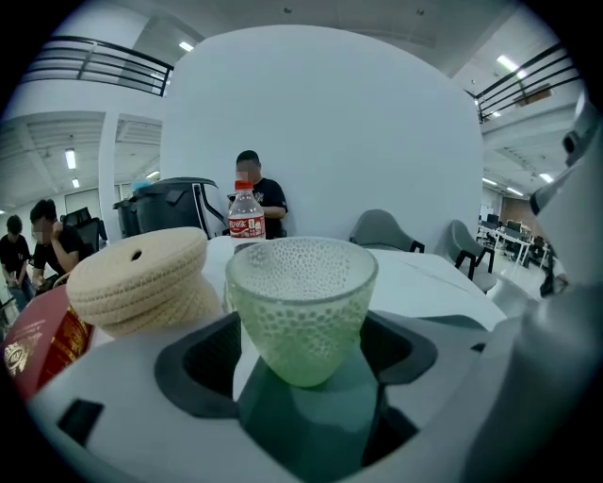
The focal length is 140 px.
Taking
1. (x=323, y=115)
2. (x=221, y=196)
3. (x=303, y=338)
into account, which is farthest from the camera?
(x=221, y=196)

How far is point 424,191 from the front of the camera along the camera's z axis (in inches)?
35.01

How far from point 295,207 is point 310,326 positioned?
3.875 feet

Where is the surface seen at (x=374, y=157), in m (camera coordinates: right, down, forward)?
(0.550, -0.654, 0.916)

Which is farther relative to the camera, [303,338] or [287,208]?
[287,208]

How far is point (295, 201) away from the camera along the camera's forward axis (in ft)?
3.88

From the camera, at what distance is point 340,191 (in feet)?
3.49

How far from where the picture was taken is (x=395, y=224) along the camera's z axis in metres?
0.99

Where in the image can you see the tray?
(311,415)

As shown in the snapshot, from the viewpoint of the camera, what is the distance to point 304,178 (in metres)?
1.10

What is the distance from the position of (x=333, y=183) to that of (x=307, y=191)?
21.4 centimetres

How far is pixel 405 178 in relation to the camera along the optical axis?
90.3 cm

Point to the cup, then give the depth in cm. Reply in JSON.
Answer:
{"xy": [301, 291], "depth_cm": 12.5}

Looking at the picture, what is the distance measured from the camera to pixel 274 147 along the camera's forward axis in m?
1.07

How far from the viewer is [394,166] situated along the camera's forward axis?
898 mm

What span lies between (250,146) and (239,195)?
126.2cm

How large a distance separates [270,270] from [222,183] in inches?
60.78

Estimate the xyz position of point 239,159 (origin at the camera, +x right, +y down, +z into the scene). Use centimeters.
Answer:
(-46.4, -62.4, 92.8)

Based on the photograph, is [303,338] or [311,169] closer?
[303,338]
